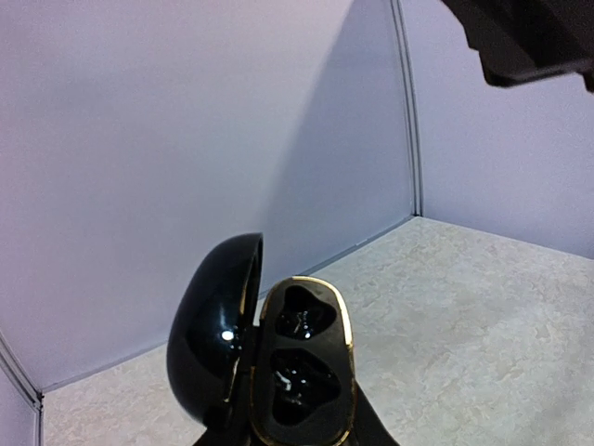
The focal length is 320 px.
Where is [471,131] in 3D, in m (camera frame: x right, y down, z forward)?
(0.503, -0.249, 0.784)

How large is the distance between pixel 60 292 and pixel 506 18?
67.0 centimetres

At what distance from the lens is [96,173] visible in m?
0.477

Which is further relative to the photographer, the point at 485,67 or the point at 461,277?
the point at 461,277

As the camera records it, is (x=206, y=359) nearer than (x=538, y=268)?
Yes

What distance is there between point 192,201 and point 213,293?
1.824ft

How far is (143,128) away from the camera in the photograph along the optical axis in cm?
51.0

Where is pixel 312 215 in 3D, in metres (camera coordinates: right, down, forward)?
(0.043, -0.009, 0.770)

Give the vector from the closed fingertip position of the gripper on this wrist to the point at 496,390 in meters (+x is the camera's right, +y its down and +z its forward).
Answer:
(0.281, 0.187, 0.242)

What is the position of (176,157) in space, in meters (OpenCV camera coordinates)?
(-0.220, -0.115, 0.558)

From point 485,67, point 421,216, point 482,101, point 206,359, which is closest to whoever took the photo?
point 206,359

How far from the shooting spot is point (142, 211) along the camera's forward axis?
538 millimetres

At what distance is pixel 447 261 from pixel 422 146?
42.8 centimetres

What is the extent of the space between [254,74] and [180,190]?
0.283 m

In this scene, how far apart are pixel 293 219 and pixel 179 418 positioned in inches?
19.31

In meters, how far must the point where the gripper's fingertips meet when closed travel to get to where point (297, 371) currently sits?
0.032

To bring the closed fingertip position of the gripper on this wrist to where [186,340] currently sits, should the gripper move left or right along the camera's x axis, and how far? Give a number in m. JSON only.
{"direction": "left", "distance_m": 0.024}

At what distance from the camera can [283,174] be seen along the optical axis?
0.700 metres

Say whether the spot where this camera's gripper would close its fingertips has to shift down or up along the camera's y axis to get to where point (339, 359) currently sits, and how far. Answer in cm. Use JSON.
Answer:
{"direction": "up", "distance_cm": 2.0}

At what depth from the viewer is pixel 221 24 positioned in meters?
0.546

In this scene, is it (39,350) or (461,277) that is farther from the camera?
(461,277)

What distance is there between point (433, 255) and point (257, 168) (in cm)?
46.9

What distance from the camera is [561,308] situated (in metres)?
0.428

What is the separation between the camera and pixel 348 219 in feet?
2.772

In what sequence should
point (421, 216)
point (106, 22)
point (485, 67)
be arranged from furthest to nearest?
point (421, 216), point (106, 22), point (485, 67)

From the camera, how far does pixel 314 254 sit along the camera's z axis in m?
0.796

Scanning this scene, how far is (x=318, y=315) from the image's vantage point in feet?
0.268
